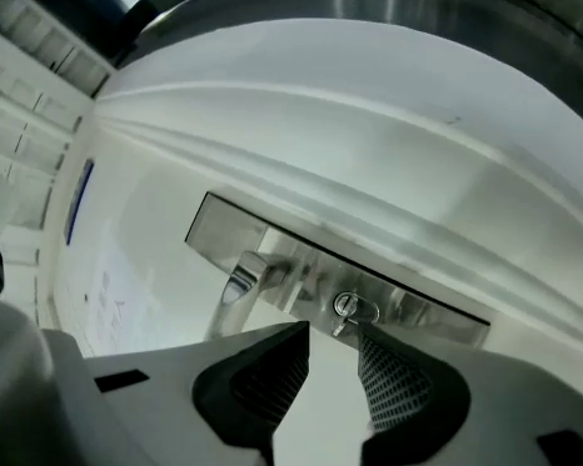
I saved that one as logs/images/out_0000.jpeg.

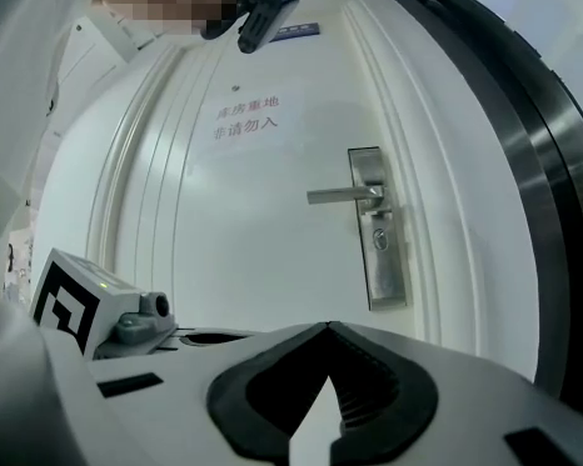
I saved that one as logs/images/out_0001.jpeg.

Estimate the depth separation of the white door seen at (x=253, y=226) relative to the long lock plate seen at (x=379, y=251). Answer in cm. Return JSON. {"result_cm": 8.2}
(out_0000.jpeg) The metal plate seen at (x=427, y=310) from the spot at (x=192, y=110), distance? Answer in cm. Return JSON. {"result_cm": 33.3}
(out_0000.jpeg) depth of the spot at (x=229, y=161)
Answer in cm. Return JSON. {"result_cm": 18.2}
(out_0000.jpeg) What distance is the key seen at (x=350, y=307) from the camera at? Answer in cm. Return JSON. {"result_cm": 14.4}
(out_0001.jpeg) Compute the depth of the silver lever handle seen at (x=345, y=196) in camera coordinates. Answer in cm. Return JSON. {"result_cm": 29.1}
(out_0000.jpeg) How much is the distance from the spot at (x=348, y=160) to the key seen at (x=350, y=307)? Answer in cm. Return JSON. {"result_cm": 11.9}
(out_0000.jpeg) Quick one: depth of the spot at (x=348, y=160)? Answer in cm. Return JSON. {"result_cm": 13.1}
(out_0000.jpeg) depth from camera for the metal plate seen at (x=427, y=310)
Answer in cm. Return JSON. {"result_cm": 12.2}
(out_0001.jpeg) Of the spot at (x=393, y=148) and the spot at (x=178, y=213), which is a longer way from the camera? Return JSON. {"result": "spot at (x=178, y=213)"}
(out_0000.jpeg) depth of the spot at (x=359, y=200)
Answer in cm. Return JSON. {"result_cm": 13.1}
